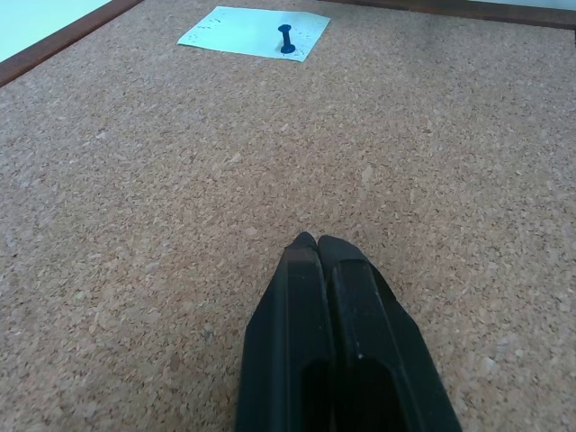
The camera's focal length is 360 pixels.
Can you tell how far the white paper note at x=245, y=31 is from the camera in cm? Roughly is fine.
20
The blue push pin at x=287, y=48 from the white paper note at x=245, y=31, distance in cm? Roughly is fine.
4
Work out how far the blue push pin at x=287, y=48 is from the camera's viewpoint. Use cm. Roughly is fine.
19
